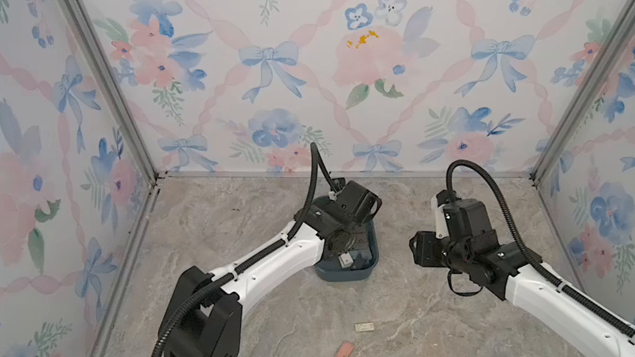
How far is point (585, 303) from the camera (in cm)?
50.8
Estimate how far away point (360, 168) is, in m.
1.249
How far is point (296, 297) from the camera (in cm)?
97.4
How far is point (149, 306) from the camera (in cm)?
95.5
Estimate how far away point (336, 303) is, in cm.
96.3
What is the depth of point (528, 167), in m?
1.251
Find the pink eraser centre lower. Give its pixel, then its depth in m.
(345, 348), 0.889 m
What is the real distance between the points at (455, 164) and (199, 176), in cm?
81.1
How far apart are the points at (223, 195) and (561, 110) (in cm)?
96.3
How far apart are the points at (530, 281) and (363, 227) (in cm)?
32.9
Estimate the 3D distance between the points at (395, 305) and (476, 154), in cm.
55.1
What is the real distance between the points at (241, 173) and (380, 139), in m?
0.439
